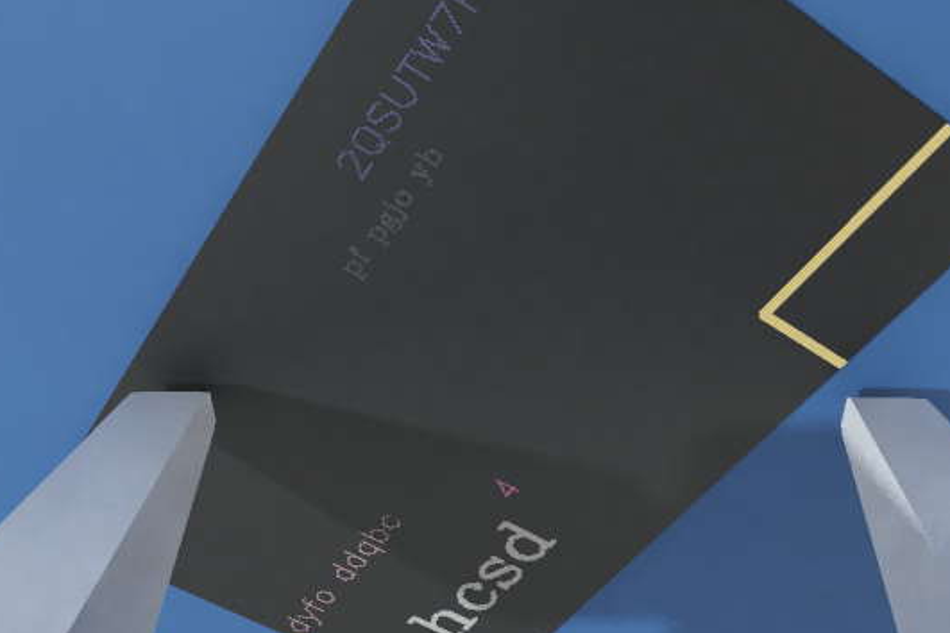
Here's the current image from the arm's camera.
Q: Fingertips to the card at (534, 269): how far in mm?
A: Approx. 14 millimeters.
